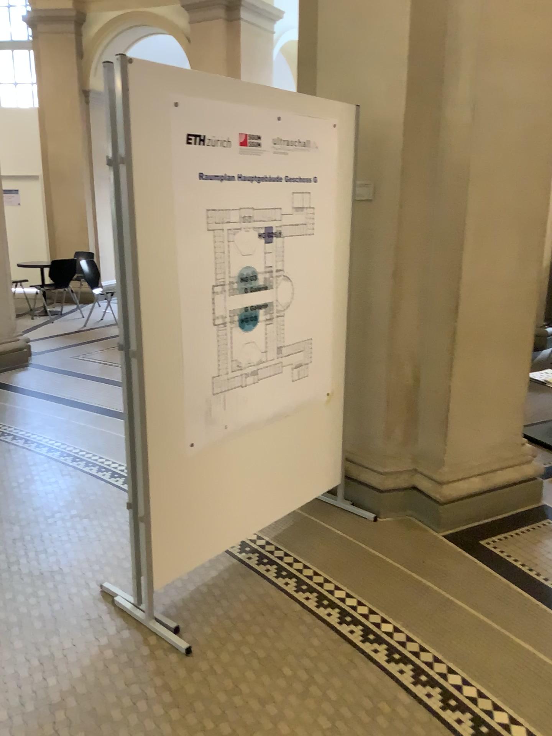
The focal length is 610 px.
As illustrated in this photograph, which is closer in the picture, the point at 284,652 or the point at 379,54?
the point at 284,652

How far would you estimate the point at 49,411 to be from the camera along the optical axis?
15.2 feet

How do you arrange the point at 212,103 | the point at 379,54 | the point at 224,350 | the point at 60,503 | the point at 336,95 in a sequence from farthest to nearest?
the point at 60,503 > the point at 336,95 > the point at 379,54 > the point at 224,350 > the point at 212,103

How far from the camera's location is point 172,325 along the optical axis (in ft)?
6.93

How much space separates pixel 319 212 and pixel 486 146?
31.1 inches

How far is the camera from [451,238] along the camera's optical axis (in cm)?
276

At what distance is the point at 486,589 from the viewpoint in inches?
98.6

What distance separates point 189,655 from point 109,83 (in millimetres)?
1899

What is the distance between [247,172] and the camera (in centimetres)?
223

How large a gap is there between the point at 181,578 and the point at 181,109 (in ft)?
5.77

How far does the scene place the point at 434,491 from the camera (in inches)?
119

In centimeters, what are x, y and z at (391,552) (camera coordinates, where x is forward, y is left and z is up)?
(277, -52, -84)

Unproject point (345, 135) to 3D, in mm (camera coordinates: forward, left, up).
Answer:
(2629, -292, 993)

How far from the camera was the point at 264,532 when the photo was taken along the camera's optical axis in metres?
2.89

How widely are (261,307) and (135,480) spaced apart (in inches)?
32.2

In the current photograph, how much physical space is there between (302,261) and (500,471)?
5.08ft

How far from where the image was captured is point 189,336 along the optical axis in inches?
85.4

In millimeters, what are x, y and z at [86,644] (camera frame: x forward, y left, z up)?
(2178, 681, -992)

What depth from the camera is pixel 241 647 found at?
216cm

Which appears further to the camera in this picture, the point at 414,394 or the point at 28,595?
the point at 414,394

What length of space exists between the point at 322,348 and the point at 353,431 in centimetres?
55

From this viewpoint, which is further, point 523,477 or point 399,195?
point 523,477

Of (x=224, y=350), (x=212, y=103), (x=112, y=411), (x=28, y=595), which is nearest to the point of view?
(x=212, y=103)
